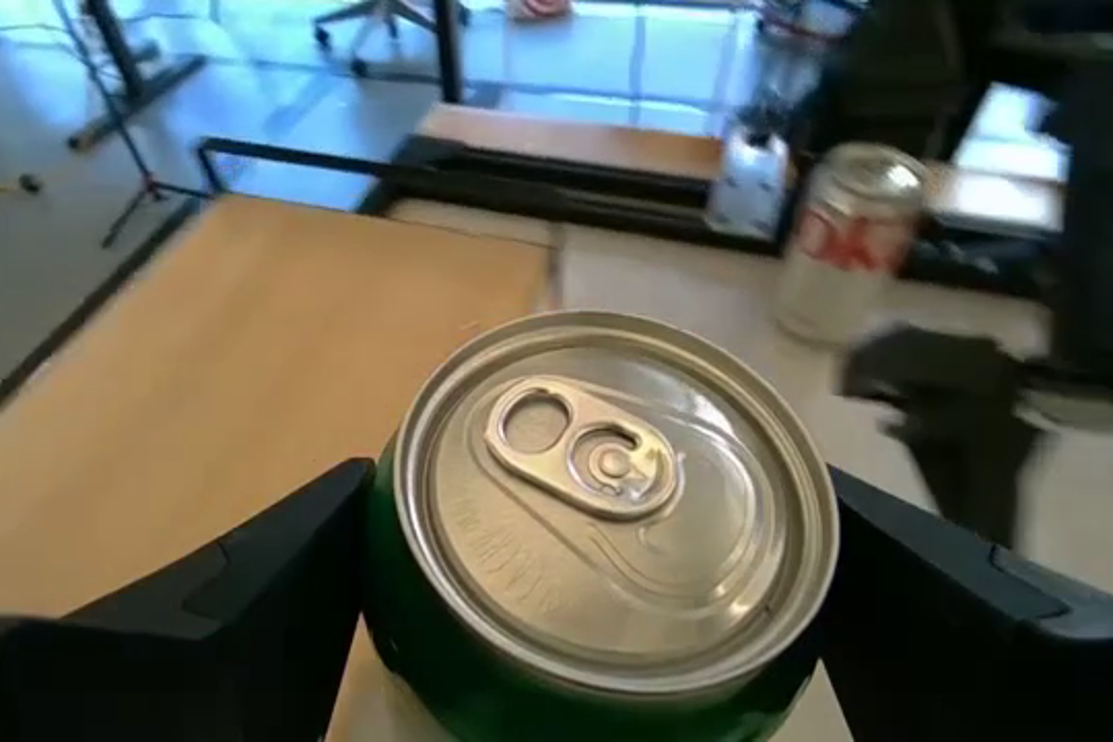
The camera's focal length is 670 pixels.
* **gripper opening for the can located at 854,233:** 0.066 metres
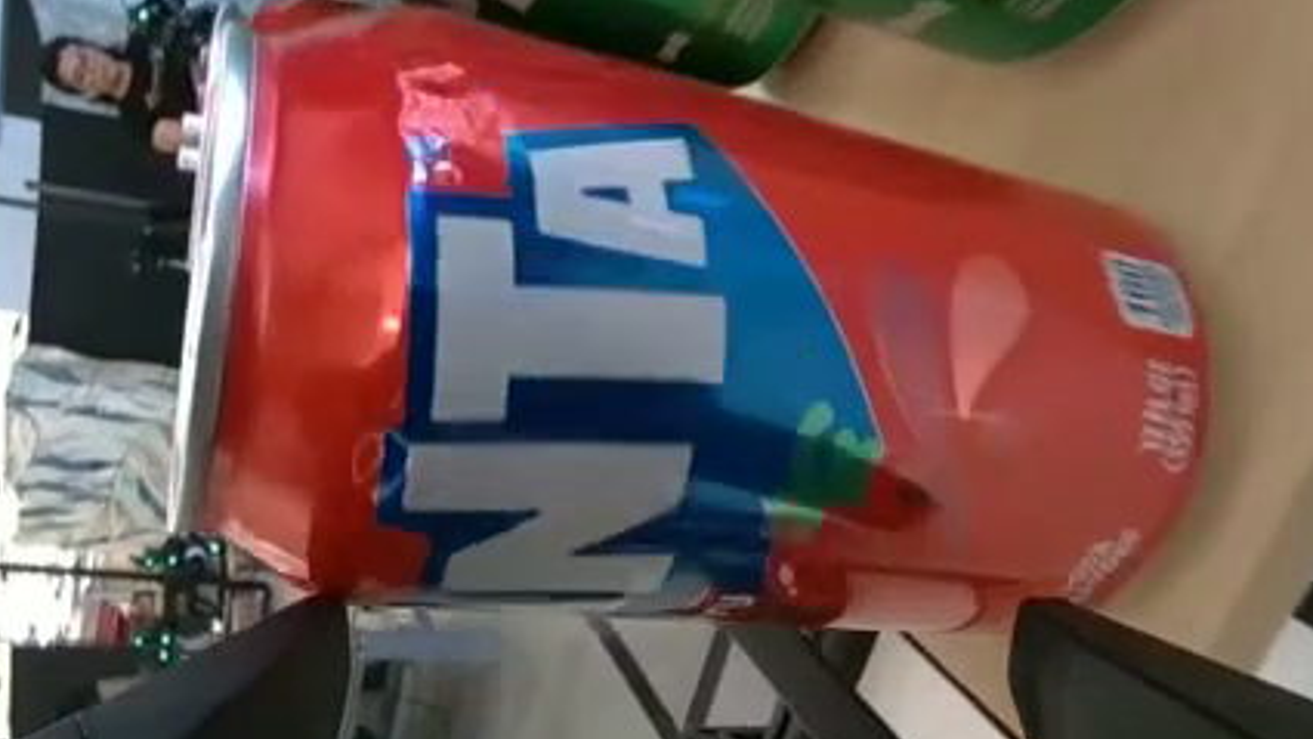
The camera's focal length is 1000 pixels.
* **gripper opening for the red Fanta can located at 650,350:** 0.063 metres
